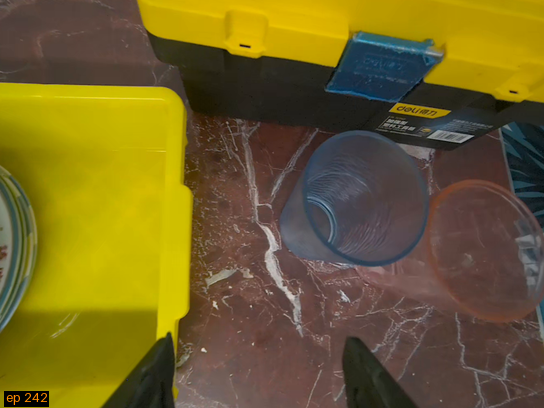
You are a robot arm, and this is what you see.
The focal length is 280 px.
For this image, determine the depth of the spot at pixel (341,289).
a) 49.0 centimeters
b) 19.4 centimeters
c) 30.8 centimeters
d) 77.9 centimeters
c
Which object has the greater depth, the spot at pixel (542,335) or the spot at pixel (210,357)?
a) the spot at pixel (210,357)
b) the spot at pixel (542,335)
b
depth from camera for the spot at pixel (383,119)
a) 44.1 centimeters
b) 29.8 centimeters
b
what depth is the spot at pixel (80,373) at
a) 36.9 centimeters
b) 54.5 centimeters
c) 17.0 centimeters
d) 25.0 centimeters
d
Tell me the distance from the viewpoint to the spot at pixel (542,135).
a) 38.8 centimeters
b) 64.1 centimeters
a
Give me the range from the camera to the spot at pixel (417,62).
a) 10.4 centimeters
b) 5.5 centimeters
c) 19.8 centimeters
c
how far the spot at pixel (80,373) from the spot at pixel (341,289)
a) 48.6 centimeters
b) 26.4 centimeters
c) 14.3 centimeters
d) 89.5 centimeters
b
